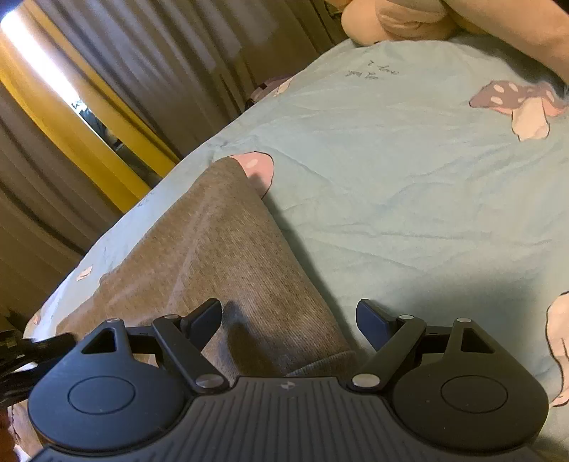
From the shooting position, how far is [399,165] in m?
0.206

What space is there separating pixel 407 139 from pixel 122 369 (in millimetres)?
261

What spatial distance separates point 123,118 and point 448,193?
43.64 inches

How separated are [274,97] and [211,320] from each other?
1.439 ft

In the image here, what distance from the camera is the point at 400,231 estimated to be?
17.1cm

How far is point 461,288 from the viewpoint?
0.130 meters

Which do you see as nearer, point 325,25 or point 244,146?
point 244,146

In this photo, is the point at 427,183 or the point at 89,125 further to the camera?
the point at 89,125

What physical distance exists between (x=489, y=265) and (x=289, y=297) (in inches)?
4.80

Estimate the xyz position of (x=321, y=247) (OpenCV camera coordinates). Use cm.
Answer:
(2.5, 0.5, 19.6)

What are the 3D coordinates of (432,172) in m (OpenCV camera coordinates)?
(0.116, -0.054, 0.185)

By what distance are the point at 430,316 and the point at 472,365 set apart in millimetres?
84

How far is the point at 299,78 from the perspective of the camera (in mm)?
450

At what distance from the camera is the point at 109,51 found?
68.2cm

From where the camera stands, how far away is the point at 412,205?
0.178m

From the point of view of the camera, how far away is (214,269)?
0.162 meters

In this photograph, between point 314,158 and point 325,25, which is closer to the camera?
point 314,158

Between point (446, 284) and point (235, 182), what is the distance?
0.167m

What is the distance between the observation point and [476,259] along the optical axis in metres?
0.133

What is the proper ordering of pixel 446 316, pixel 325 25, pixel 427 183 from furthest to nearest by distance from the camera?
pixel 325 25
pixel 427 183
pixel 446 316

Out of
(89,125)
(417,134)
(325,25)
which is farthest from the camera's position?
(325,25)

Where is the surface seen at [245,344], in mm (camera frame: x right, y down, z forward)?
(-22, 54, 131)

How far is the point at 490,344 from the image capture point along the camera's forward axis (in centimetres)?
6.2
